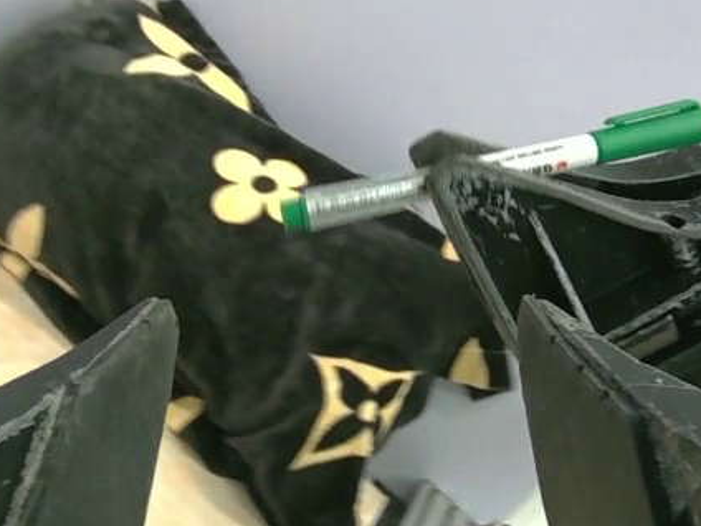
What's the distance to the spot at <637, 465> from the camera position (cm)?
Around 8.9 cm
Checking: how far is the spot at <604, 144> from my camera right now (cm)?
Around 22.3 cm
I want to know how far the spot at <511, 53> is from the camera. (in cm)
Around 77.5 cm
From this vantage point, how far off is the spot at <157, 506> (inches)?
Around 24.8 in
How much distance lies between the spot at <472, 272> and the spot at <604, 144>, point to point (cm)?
Around 5.8 cm
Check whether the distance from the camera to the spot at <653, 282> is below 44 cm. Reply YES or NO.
YES
